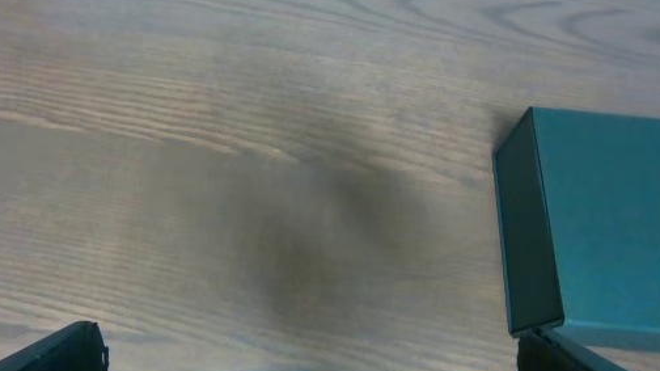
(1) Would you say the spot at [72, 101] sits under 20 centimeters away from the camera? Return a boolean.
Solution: false
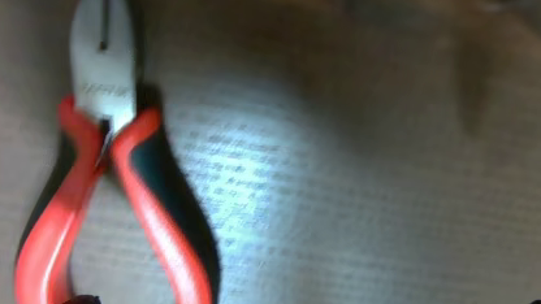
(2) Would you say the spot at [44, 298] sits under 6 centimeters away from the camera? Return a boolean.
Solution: false
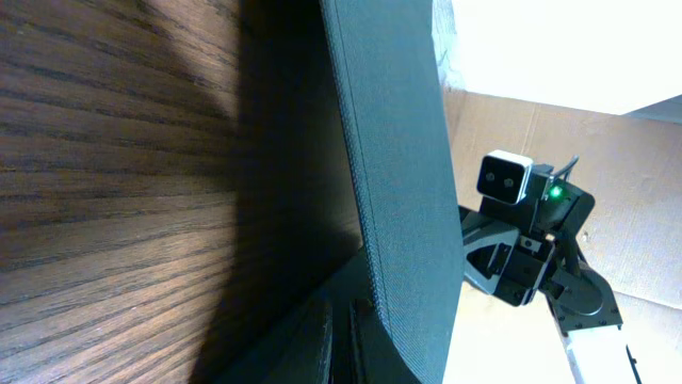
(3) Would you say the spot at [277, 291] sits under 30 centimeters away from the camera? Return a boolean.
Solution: true
